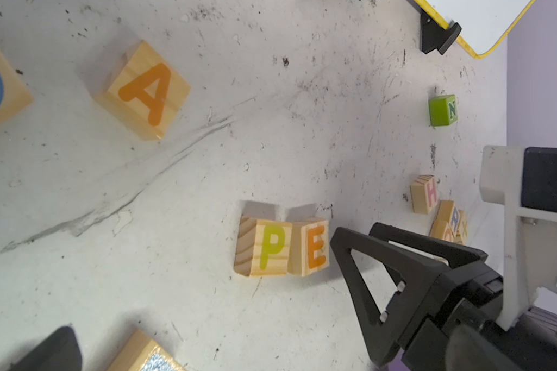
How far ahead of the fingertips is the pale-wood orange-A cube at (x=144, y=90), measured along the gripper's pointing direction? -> 8.8 cm.
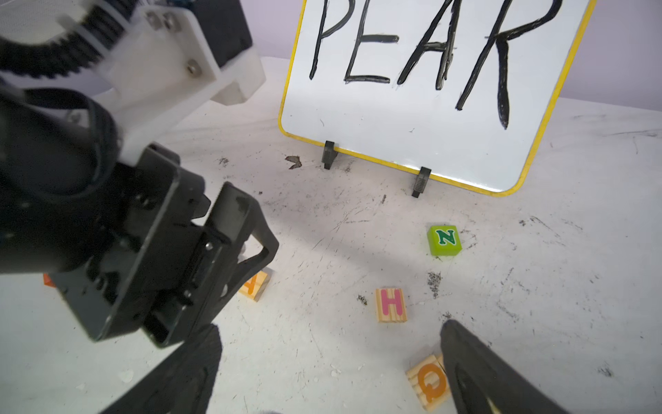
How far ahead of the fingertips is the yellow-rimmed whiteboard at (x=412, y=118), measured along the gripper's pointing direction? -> 26.6 cm.
